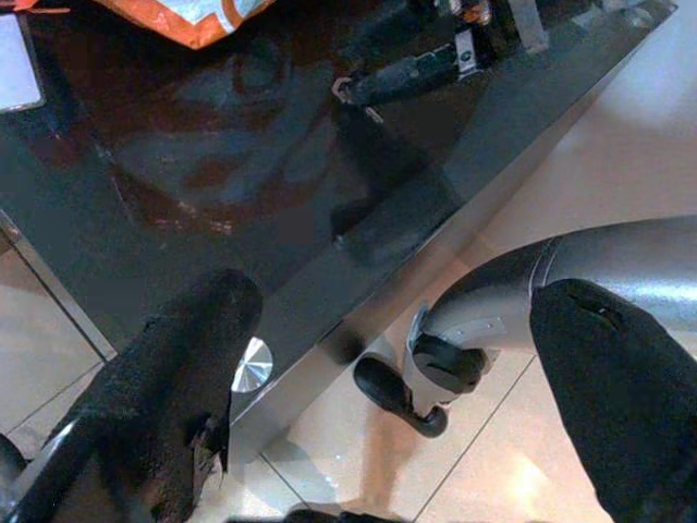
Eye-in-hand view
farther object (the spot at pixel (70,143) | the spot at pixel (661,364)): the spot at pixel (70,143)
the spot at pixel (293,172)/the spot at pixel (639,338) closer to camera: the spot at pixel (639,338)
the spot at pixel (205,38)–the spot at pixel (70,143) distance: 106 mm
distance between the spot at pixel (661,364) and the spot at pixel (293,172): 221 mm
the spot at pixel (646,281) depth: 301 mm
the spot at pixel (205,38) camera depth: 283 mm
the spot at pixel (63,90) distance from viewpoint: 261 mm
